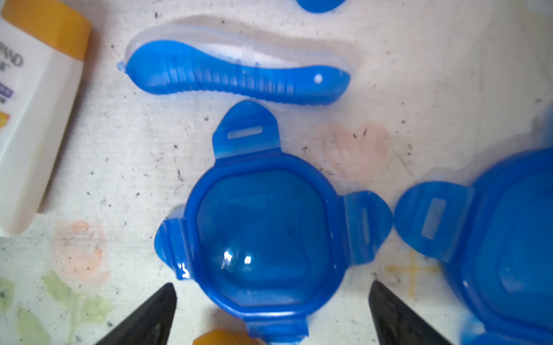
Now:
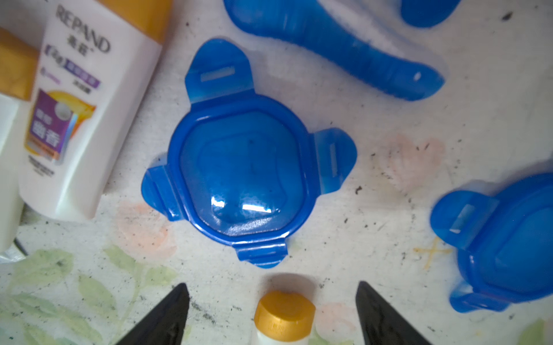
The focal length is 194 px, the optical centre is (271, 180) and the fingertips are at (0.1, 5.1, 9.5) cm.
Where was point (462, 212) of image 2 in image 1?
[431, 210]
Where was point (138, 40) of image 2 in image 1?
[49, 54]
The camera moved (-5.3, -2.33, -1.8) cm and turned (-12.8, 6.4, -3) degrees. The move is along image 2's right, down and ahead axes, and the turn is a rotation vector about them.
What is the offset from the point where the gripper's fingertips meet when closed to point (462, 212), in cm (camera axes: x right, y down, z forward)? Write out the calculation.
In image 1: (431, 210)
Lens distortion: small
With the camera's turn undone = (431, 210) rotated by (12.8, -6.4, 3) degrees = (395, 173)
Parallax in x = 395 − 462 = -67 px
Pixels from centre = 395 − 271 = 124 px
Depth = (focal length × move right − pixels from centre × move ahead) ÷ parallax = (194 × (-5.3) − 124 × (-1.8)) ÷ (-67) = (-1028.2 − (-223.2)) ÷ (-67) = -805 ÷ (-67) = 12.0 cm
Right of the camera = (x − centre x) × depth ÷ focal length = (462 − 271) × 12.0 ÷ 194 = 11.8 cm
Down from the camera = (y − centre y) × depth ÷ focal length = (212 − 180) × 12.0 ÷ 194 = 2.0 cm
Offset = (right, down, depth) − fingertips = (11.8, 2.0, 12.0) − (0.1, 5.1, 9.5) = (11.7, -3.1, 2.5) cm
Between the fingers? no
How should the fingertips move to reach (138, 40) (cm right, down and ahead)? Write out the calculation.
In image 1: (49, 54)
Lens distortion: small
With the camera's turn undone = (49, 54) rotated by (12.8, -6.4, 3) degrees = (-64, -72)
Parallax in x = -64 − 138 = -202 px
Pixels from centre = -64 − 271 = -335 px
Depth = (focal length × move right − pixels from centre × move ahead) ÷ parallax = (194 × (-5.3) − (-335) × (-1.8)) ÷ (-202) = (-1028.2 − 603) ÷ (-202) = -1631.2 ÷ (-202) = 8.1 cm
Right of the camera ≈ -5.5 cm
Down from the camera ≈ -5.5 cm
Offset = (right, down, depth) − fingertips = (-5.5, -5.5, 8.1) − (0.1, 5.1, 9.5) = (-5.6, -10.6, -1.4) cm
Between the fingers? no
